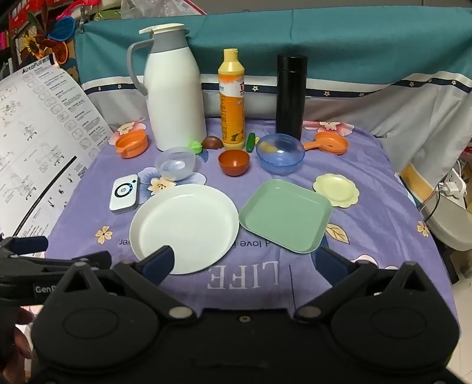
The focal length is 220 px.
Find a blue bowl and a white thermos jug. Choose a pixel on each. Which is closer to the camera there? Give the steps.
Blue bowl: at (280, 154), depth ≈ 48.9 cm
White thermos jug: at (171, 87), depth ≈ 42.1 cm
Depths: 42.1 < 48.9
Closer to the camera: white thermos jug
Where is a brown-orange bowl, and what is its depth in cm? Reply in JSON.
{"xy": [233, 162], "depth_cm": 47.0}
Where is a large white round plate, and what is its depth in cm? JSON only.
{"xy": [194, 219], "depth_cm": 37.9}
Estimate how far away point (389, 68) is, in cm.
36.8
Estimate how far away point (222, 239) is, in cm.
34.9
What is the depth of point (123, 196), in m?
0.401
